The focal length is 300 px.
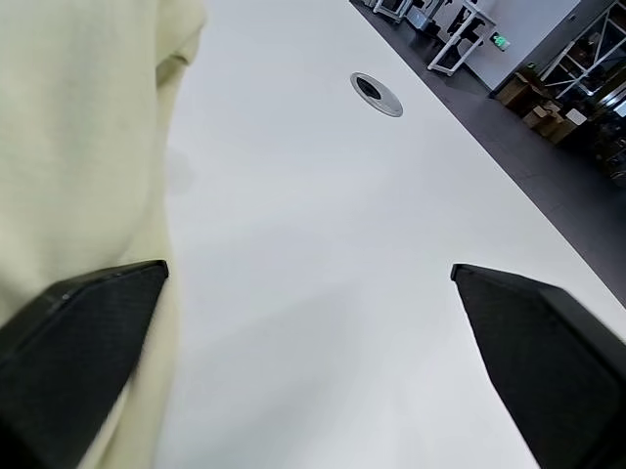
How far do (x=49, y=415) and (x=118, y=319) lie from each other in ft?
0.078

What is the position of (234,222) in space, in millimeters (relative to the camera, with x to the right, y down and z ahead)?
(-41, -15, 158)

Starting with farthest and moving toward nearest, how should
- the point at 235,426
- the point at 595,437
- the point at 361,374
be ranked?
the point at 361,374 > the point at 235,426 > the point at 595,437

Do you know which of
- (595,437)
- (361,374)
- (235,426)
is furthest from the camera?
(361,374)

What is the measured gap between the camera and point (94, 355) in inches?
2.61

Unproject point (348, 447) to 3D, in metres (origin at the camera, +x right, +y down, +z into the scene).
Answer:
(0.015, 0.082, 0.124)

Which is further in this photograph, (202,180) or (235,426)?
(202,180)

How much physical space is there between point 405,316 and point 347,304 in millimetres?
41

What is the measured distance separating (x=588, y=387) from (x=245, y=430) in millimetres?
103

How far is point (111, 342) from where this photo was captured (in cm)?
7.2

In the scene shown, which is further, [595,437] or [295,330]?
[295,330]

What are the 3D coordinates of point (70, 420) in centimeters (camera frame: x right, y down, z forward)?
(-5.0, 3.5, 6.1)

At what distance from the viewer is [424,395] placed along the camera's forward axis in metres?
0.156

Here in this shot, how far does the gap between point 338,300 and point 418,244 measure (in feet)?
0.319

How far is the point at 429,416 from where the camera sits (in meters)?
0.150

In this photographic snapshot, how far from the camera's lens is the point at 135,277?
7.9cm

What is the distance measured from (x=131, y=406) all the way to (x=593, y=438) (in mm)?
113

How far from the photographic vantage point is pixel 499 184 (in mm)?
360

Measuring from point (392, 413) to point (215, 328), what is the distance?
93 mm

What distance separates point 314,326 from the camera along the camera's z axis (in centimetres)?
14.8

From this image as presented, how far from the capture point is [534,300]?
64 mm

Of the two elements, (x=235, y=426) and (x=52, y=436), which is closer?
(x=52, y=436)

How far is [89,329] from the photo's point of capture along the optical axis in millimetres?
64
